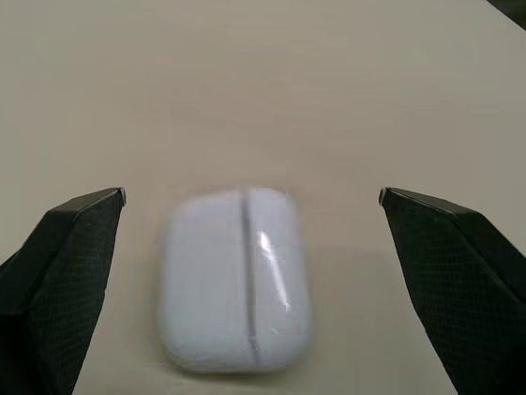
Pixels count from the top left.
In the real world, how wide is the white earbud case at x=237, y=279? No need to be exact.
4cm.

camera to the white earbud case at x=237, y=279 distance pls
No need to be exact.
10cm.

